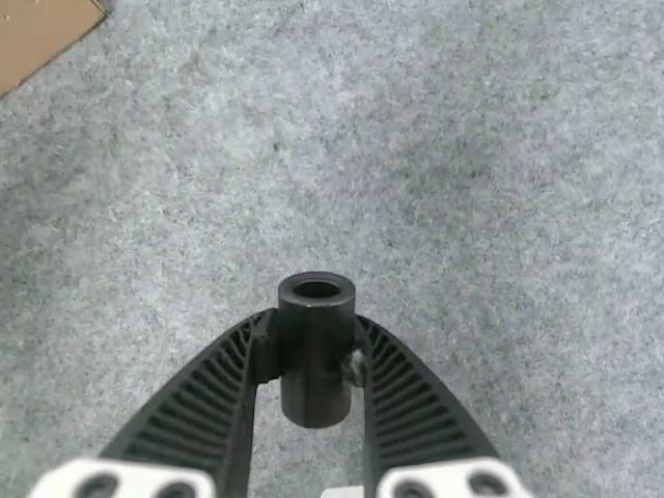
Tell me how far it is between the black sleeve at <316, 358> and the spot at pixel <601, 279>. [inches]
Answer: 7.2 inches
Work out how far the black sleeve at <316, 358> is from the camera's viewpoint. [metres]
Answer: 0.122 metres
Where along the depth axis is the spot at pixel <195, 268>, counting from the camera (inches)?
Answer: 10.2 inches
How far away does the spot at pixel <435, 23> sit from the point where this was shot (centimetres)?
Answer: 26.3 centimetres
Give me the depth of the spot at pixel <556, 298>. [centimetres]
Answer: 24.1 centimetres
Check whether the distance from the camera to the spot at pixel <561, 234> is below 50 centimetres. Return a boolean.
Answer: True
